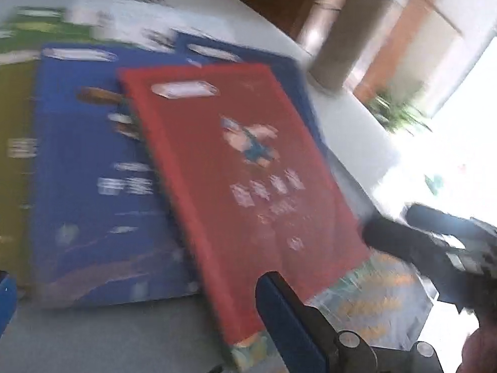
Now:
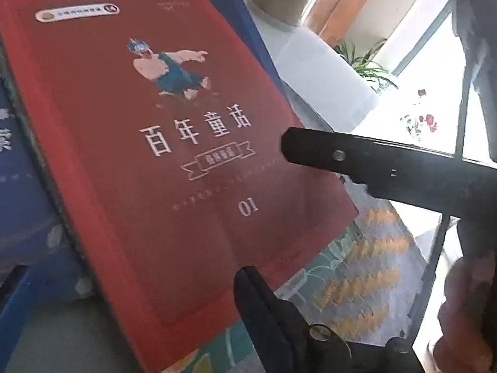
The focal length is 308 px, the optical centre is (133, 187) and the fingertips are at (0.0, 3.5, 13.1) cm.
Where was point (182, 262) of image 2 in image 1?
[253, 277]
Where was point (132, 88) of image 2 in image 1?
[225, 156]
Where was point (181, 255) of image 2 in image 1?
[252, 272]
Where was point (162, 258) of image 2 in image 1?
[241, 273]
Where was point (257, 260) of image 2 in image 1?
[299, 279]
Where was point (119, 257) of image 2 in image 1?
[216, 270]
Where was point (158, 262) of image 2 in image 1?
[239, 275]
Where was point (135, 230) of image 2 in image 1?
[226, 255]
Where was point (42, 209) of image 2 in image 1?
[168, 236]
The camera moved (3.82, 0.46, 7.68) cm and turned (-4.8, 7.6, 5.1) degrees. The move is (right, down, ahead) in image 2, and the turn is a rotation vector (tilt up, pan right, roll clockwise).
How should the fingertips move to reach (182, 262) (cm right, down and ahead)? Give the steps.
Match in image 1: (253, 277)
Lens distortion: too large to triangulate
Estimated depth: about 12.9 cm
Right of the camera: about 2.1 cm
Down from the camera: about 3.3 cm
Offset = (right, down, depth) - fingertips = (2.1, 3.3, 12.9) - (0.0, 3.5, 13.1) = (2.1, -0.2, -0.2) cm
Would closing now pinch that exact spot? maybe
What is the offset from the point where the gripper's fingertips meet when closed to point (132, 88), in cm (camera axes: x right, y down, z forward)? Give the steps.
Match in image 1: (225, 156)
Lens distortion: too large to triangulate
Estimated depth: about 15.7 cm
Right of the camera: about -0.1 cm
Down from the camera: about -5.2 cm
Offset = (right, down, depth) - fingertips = (-0.1, -5.2, 15.7) - (0.0, 3.5, 13.1) = (-0.1, -8.7, 2.6) cm
Would closing now pinch that exact spot? no
